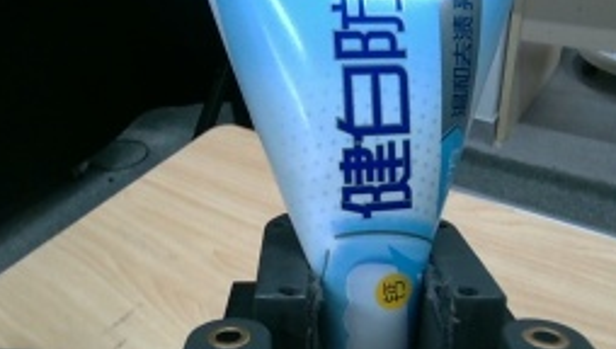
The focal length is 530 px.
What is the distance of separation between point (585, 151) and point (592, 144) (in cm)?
5.1

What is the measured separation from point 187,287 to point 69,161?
1201 mm

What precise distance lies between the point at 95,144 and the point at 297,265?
62.81 inches

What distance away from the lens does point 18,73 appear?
4.264 feet

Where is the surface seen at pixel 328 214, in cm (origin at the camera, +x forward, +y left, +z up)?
(8.1, -0.3, -0.6)

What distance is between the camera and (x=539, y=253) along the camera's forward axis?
43.6 centimetres

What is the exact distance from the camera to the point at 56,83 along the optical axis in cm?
139.1

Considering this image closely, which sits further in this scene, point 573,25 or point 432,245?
point 573,25

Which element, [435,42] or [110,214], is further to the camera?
[110,214]

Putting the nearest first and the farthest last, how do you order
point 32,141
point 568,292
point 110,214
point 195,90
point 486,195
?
point 568,292, point 110,214, point 32,141, point 486,195, point 195,90

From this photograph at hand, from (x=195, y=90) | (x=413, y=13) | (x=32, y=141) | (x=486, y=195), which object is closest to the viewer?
(x=413, y=13)

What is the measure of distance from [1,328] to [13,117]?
1.045 metres

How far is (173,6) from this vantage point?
161.5 cm

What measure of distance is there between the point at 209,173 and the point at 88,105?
3.446ft

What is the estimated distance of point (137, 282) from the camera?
45.8 cm

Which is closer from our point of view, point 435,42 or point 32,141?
point 435,42

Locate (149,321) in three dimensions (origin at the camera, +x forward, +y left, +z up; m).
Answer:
(0.420, 0.129, -0.120)

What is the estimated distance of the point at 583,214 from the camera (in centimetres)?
139.2

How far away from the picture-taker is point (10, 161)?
4.425 ft

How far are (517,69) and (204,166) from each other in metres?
1.306

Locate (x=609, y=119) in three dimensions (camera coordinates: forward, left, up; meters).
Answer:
(1.740, -0.991, 0.177)

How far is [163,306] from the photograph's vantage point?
16.98 inches

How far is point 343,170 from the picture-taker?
0.261ft
